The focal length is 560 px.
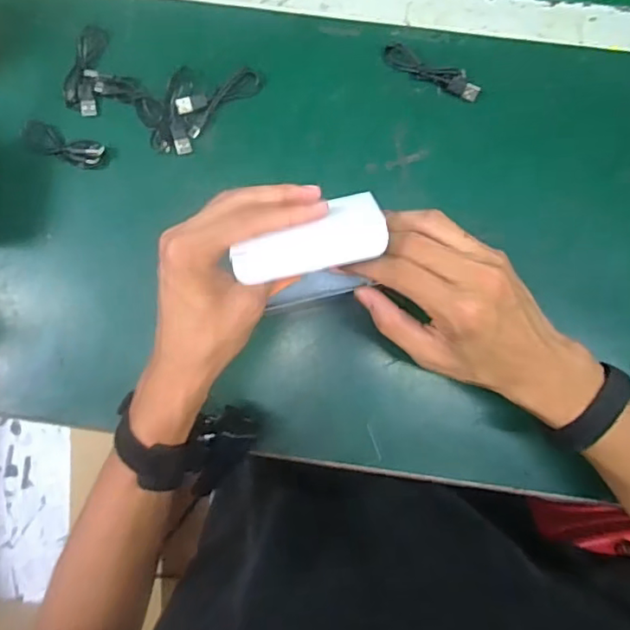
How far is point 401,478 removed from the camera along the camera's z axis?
48.3 centimetres

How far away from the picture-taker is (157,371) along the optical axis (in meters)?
0.36

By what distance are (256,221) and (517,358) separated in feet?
0.62

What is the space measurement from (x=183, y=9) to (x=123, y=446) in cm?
38.4

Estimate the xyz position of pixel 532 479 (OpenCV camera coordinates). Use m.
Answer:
(0.183, 0.138, 0.471)

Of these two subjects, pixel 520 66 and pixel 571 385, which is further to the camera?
pixel 520 66

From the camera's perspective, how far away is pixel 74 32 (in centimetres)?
51.0

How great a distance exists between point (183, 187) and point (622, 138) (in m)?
0.39

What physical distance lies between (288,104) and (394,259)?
0.23 meters

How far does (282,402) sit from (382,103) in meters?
0.28

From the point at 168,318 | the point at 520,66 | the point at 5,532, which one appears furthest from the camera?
the point at 5,532

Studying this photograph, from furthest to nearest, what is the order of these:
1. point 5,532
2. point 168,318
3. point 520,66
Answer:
1. point 5,532
2. point 520,66
3. point 168,318

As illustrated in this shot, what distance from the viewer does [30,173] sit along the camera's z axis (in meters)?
0.50

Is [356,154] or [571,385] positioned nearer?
[571,385]

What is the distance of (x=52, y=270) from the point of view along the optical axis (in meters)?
0.50

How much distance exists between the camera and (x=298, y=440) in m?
0.49

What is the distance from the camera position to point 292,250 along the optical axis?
341mm

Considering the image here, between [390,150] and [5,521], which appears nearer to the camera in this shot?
[390,150]

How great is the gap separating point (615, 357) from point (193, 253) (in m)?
0.40

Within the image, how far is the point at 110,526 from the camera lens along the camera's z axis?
0.38m

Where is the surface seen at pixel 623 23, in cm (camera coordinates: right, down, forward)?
(27.3, -25.8, 49.7)

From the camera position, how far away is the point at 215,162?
501 mm

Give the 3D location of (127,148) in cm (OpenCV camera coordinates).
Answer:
(-16.6, -14.7, 49.7)
